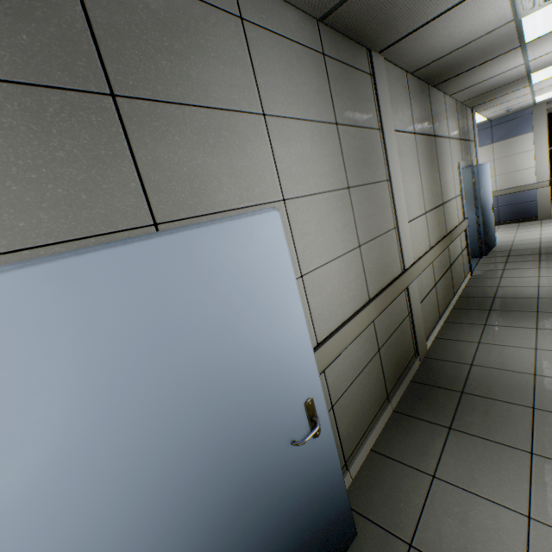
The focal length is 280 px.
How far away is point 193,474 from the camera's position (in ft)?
3.38

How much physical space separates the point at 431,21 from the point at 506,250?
5.98 meters

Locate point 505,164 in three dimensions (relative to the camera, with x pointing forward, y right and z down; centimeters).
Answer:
(864, 720, -350)

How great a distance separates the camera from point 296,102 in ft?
5.90

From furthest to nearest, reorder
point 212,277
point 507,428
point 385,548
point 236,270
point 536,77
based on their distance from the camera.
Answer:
1. point 536,77
2. point 507,428
3. point 385,548
4. point 236,270
5. point 212,277

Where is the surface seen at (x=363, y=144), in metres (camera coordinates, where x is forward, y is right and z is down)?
(2.45, 0.78, -1.17)

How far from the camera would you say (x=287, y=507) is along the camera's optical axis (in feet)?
4.39

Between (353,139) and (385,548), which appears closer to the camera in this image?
(385,548)

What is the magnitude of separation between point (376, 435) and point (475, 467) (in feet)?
2.28

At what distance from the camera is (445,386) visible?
2768 millimetres

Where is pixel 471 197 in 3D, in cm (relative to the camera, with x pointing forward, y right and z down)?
(610, 432, -173)

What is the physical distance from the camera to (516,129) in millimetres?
8258

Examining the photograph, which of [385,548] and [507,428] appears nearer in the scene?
[385,548]

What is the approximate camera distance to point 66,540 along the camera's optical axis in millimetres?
785

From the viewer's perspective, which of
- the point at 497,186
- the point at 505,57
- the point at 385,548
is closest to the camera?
the point at 385,548

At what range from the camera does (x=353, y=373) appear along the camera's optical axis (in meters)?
2.18

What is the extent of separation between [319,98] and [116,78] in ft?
4.65

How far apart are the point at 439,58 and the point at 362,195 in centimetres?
224

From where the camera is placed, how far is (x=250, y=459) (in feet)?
3.93

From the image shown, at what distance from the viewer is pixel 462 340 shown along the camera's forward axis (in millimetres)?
3457

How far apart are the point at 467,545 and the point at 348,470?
0.73 m

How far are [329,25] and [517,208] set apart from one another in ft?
32.5
